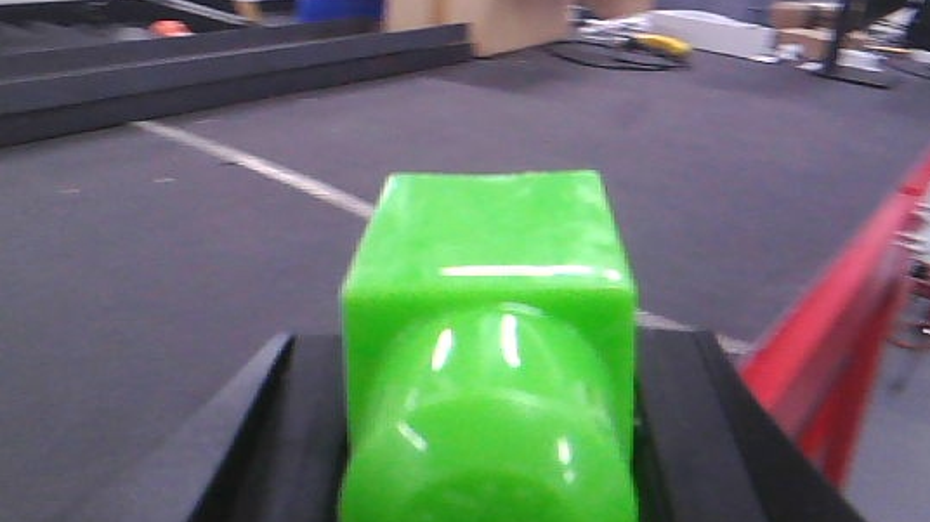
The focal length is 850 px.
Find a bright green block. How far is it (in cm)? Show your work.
Position in the image: (491, 293)
Opposite edges: (347, 384), (632, 384)
Apparent size = 632 - 347 = 285 px
Physical size ≈ 3.2 cm
Depth = focal length * physical size / apparent size = 850 * 3.2 / 285 = 9.5 cm
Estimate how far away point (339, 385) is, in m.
0.11
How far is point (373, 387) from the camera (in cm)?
9.4
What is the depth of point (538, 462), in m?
0.08
